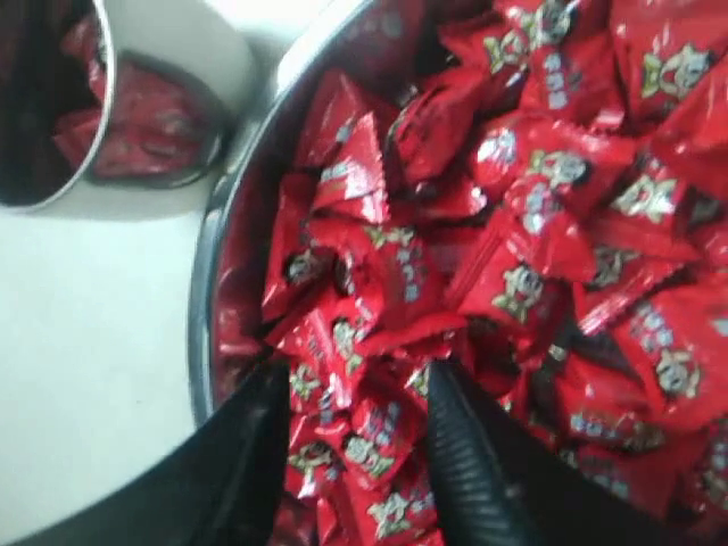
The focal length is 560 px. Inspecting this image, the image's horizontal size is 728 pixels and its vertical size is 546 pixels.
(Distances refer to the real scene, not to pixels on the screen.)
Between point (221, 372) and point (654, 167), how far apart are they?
0.443ft

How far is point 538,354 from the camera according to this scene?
161mm

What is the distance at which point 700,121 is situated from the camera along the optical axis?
0.129 meters

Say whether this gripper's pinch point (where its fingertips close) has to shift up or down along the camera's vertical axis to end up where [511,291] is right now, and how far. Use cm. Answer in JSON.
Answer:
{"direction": "up", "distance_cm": 2.1}

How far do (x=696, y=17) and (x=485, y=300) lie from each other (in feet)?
0.268

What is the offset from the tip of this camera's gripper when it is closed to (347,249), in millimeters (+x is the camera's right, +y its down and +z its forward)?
(-3, -32, 28)

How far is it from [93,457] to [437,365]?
0.197 meters

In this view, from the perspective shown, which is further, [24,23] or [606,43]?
[24,23]

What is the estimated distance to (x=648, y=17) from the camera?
13.1cm

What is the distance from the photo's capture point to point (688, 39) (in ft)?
0.423

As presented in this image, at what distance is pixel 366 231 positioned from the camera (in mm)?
151

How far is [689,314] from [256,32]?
6.33 inches

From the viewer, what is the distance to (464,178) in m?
0.160

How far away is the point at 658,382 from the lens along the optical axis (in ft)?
0.465

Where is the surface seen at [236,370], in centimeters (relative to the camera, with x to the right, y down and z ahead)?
(-4.0, 3.9, 18.0)

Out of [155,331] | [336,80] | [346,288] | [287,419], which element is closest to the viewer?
[287,419]

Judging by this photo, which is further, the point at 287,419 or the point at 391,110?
the point at 391,110

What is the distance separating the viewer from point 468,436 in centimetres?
8.6

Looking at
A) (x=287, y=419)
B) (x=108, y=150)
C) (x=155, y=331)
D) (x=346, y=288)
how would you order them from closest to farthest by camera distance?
(x=287, y=419)
(x=108, y=150)
(x=346, y=288)
(x=155, y=331)

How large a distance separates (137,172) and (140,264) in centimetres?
9.1

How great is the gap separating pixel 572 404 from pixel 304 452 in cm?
8.4

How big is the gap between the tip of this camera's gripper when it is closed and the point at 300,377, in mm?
66

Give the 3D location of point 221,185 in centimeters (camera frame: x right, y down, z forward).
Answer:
(-4.2, -1.9, 16.6)

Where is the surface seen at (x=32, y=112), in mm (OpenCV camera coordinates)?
(-101, -42, 173)

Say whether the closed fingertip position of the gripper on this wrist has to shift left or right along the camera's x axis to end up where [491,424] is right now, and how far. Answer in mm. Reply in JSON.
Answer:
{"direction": "right", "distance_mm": 21}

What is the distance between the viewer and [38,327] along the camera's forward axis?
0.250 metres
